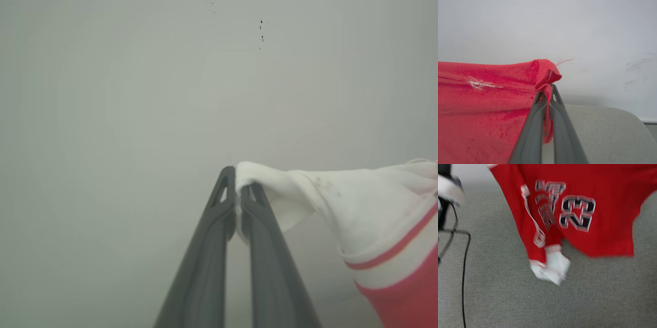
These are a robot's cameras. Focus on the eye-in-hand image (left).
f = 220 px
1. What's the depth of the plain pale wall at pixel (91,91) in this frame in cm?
40.0
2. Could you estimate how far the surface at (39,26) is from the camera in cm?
37.1
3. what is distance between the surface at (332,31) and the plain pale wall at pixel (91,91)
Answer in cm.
45.8
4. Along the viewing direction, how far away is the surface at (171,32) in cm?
39.0
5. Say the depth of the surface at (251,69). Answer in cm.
41.3
